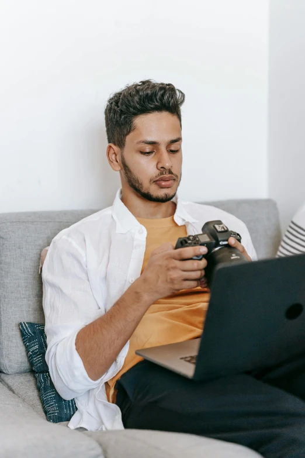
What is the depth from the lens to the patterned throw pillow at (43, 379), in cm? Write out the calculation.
Edges: (28, 322), (65, 422)
Real span across the view ≈ 27.4 cm
Span in the image = √((65 - 28)² + (422 - 322)²) = 107 px
Focal length ≈ 560 px
Depth = focal length · real span / span in the image = 560 · 27.4 / 107 = 143.4 cm
